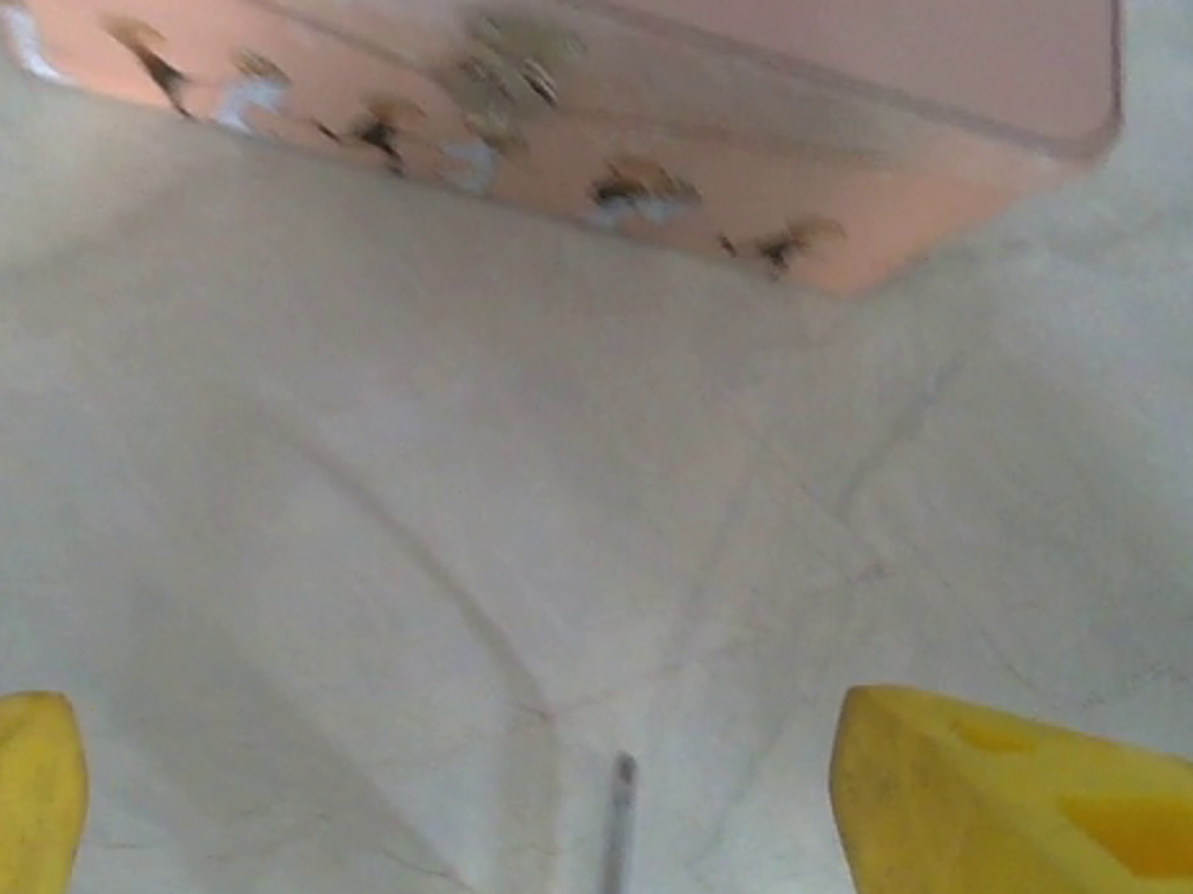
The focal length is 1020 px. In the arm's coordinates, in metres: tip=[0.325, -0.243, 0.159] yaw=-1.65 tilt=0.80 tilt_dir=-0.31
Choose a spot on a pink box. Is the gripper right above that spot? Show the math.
Pink box: pixel (766, 6)
Going straight down, the gripper lands at: (311, 718)
Gap right in the image ≈ 0.074 m
Gap up in the image ≈ 0.128 m
Image right, in the arm's axes = (cos(yaw), sin(yaw)) = (cos(-1.65), sin(-1.65)) = (-0.079, -0.997)
Image up, in the arm's axes = (-sin(yaw), cos(yaw)) = (0.997, -0.079)
Move = gap right × image right + gap up × image up = 0.074 × (-0.079, -0.997) + 0.128 × (0.997, -0.079) = (0.122, -0.084) m
New position = tip + move = (0.325, -0.243) + (0.122, -0.084) = (0.447, -0.327) m
Length of the move = √(0.122² + (-0.084)²) = 0.148 m
Lined up (within 0.02 m)? 0.148 ≥ 0.02, so no
